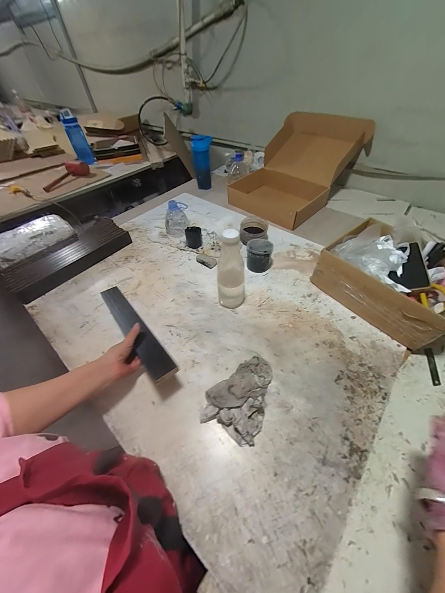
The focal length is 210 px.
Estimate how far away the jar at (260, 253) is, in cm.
70.0
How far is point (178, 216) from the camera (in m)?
0.789
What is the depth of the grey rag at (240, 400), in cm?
44.3
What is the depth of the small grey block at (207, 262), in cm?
73.8
